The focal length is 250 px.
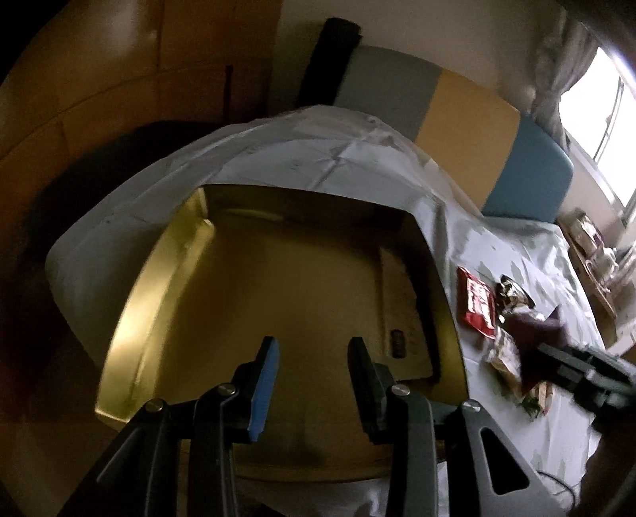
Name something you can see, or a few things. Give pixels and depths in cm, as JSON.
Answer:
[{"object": "gold box", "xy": [278, 302], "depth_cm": 23.8}]

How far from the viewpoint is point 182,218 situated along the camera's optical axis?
235 mm

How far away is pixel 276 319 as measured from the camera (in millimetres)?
226

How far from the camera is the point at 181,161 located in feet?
1.27

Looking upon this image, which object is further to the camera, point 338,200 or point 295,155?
point 295,155

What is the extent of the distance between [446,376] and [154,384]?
259 millimetres

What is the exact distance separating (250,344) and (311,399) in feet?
0.23

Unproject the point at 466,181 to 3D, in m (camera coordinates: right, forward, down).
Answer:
(0.627, 0.797, -0.392)

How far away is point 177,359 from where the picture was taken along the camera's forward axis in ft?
0.60

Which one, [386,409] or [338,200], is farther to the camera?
[338,200]

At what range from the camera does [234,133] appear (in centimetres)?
49.0

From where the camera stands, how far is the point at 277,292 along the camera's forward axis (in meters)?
0.24

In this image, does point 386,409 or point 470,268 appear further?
point 470,268

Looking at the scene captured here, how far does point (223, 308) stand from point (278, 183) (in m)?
0.23

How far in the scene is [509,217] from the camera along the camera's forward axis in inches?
30.43

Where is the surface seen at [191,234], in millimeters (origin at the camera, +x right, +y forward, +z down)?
(-143, 261, -51)

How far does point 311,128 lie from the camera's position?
22.94 inches

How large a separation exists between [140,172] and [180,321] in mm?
352
